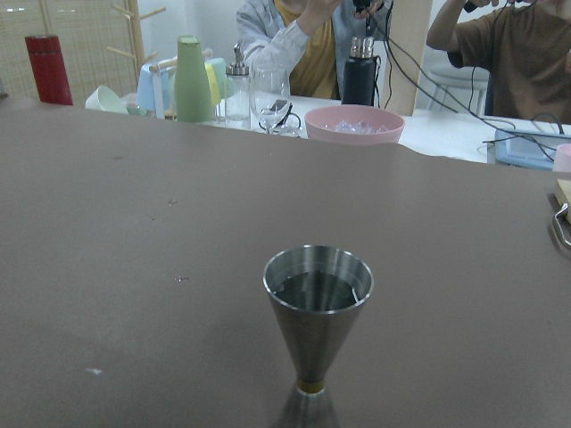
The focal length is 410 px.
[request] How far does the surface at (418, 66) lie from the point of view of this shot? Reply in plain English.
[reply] I'd say 113.2 cm.
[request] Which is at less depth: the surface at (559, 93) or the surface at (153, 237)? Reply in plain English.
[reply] The surface at (153, 237) is closest.
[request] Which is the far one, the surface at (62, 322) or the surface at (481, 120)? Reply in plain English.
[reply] My answer is the surface at (481, 120).
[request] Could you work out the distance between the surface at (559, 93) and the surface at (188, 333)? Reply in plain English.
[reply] About 151.6 cm, straight-line.
